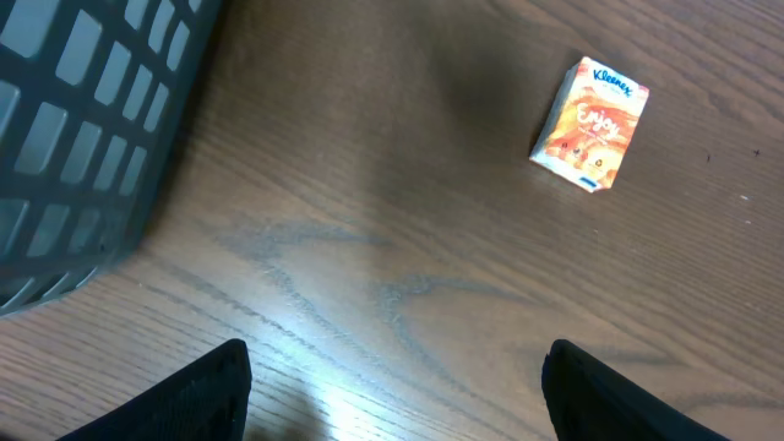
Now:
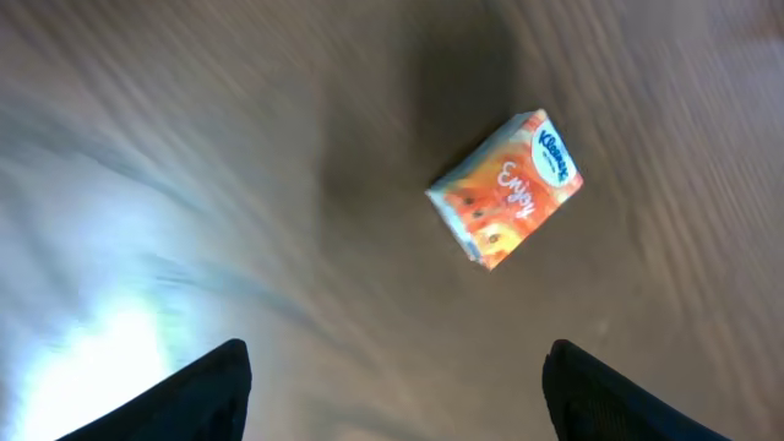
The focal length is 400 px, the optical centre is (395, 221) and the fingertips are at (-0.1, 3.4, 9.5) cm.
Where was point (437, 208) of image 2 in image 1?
[544, 165]
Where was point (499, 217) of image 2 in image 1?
[594, 146]
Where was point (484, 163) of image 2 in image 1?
[562, 114]
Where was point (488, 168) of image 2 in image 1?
[566, 115]
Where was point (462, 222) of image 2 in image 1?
[567, 164]
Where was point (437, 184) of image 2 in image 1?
[535, 148]
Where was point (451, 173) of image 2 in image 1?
[541, 135]
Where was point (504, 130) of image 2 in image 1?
[564, 86]
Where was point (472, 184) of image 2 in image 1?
[560, 132]
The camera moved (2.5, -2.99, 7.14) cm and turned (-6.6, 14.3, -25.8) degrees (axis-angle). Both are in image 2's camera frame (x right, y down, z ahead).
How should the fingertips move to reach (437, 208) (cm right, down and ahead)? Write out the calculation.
Same point in image 1: (544, 165)
Lens distortion: small
Corrected for the turn = (544, 165) rotated by (6.6, -14.3, 25.8) degrees = (461, 170)
Parallax in y = 170 − 208 = -38 px
Pixels from centre = 170 − 221 = -51 px
Depth = (focal length × move down − pixels from centre × move ahead) / parallax = (400 × (-2.99) − (-51) × 7.14) / (-38) = (-1196 − (-364.14)) / (-38) = -831.86 / (-38) = 21.9 cm
Right of the camera = (x − centre x) × depth / focal length = (437 − 395) × 21.9 / 400 = 2.3 cm
Down from the camera = (y − centre y) × depth / focal length = (208 − 221) × 21.9 / 400 = -0.7 cm
Offset = (right, down, depth) − fingertips = (2.3, -0.7, 21.9) − (-0.1, 3.4, 9.5) = (2.4, -4.1, 12.4) cm
Is that point where the fingertips would close? no
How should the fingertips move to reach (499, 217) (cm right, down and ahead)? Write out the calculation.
Same point in image 1: (594, 146)
Lens distortion: small
Corrected for the turn = (594, 146) rotated by (6.6, -14.3, 25.8) degrees = (507, 175)
Parallax in y = 175 − 217 = -42 px
Pixels from centre = 175 − 221 = -46 px
Depth = (focal length × move down − pixels from centre × move ahead) / parallax = (400 × (-2.99) − (-46) × 7.14) / (-42) = (-1196 − (-328.44)) / (-42) = -867.56 / (-42) = 20.7 cm
Right of the camera = (x − centre x) × depth / focal length = (499 − 395) × 20.7 / 400 = 5.4 cm
Down from the camera = (y − centre y) × depth / focal length = (217 − 221) × 20.7 / 400 = -0.2 cm
Offset = (right, down, depth) − fingertips = (5.4, -0.2, 20.7) − (-0.1, 3.4, 9.5) = (5.5, -3.6, 11.2) cm
Is that point where the fingertips would close? no
